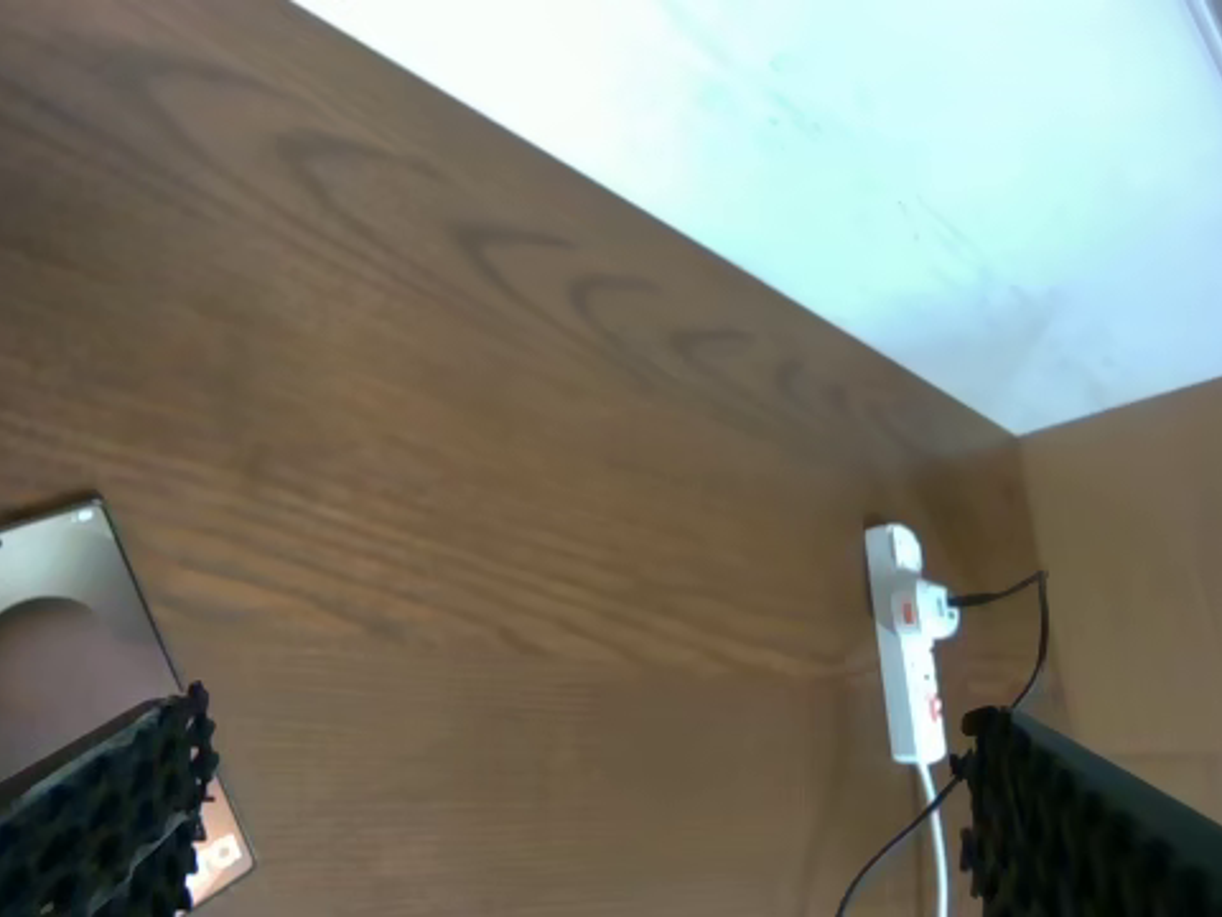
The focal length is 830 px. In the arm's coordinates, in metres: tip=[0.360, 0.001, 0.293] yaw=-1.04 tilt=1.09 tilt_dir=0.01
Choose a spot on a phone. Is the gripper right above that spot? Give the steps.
Phone: pixel (26, 648)
Where the gripper would land: (27, 795)
Error right in the image ≈ -0.015 m
Error up in the image ≈ 0.049 m
Image right, in the arm's axes = (cos(yaw), sin(yaw)) = (cos(-1.04), sin(-1.04)) = (0.506, -0.862)
Image up, in the arm's axes = (-sin(yaw), cos(yaw)) = (0.862, 0.506)
Move = error right * image right + error up * image up = -0.015 * (0.506, -0.862) + 0.049 * (0.862, 0.506) = (0.035, 0.038) m
Goal = tip + move = (0.360, 0.001) + (0.035, 0.038) = (0.395, 0.039) m
Length of the move = sqrt(0.035^2 + 0.038^2) = 0.052 m
Lined up (within 0.02 m)? 0.052 >= 0.02, so no
